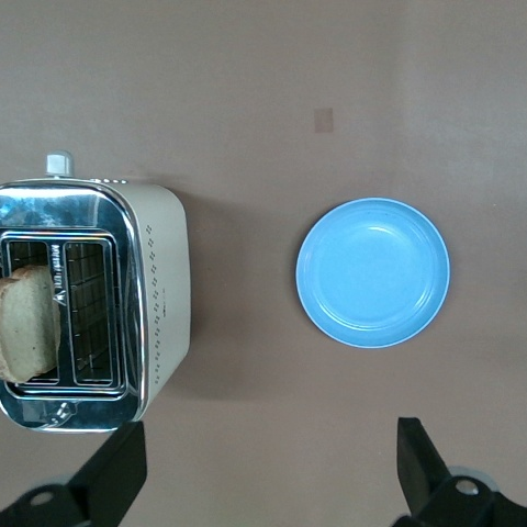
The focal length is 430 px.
Were the toaster dragged directly toward the gripper, would it drift right or left in this view?
Answer: Right.
Does the toaster come after or before the image centre in a right-to-left scan?
Answer: After.
